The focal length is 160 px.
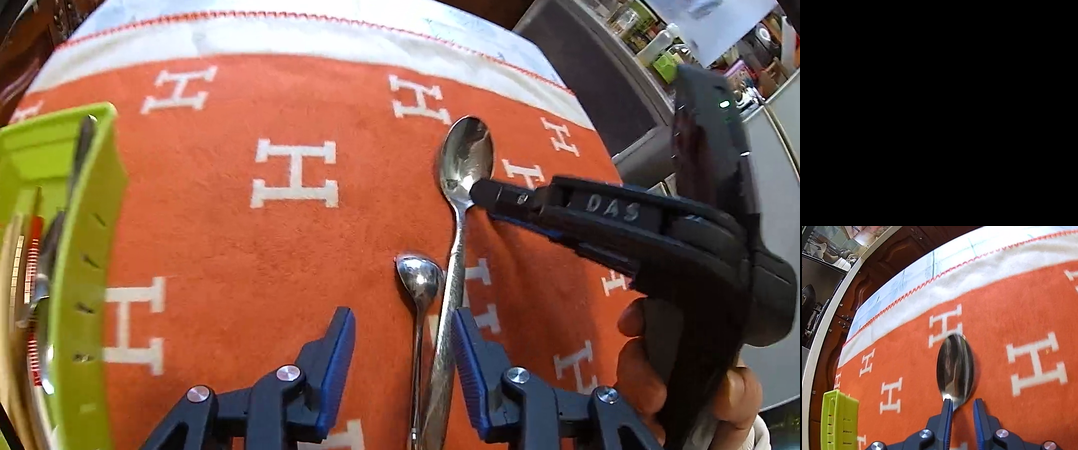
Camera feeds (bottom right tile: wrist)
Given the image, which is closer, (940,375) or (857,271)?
(940,375)

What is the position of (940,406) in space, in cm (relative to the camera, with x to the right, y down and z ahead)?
(-0.1, 6.5, 14.0)

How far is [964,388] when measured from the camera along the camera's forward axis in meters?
0.122

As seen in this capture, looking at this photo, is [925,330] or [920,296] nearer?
[925,330]

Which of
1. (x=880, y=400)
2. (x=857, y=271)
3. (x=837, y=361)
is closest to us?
(x=880, y=400)

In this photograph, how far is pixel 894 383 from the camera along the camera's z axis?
7.63 inches

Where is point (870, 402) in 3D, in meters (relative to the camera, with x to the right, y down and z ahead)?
(-0.110, 0.094, 0.212)

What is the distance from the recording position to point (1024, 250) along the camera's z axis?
172 millimetres

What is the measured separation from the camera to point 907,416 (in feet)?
0.519

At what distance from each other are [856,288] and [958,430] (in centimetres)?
77.9

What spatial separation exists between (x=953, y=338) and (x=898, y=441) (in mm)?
133

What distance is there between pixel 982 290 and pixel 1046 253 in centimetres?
10.5

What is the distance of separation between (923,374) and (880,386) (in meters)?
0.086

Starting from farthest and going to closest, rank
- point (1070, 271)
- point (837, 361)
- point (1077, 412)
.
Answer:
point (837, 361) → point (1070, 271) → point (1077, 412)

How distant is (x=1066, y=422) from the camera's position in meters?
0.071

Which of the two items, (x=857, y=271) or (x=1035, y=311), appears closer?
(x=1035, y=311)

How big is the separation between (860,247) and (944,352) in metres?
1.081

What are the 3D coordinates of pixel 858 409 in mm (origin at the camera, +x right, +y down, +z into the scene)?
(-148, 117, 230)

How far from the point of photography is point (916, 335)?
0.685ft

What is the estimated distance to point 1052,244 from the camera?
14.9 centimetres

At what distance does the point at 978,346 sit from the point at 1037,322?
0.060 metres

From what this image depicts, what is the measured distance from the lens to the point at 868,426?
0.194 metres

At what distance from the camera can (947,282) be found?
0.741ft
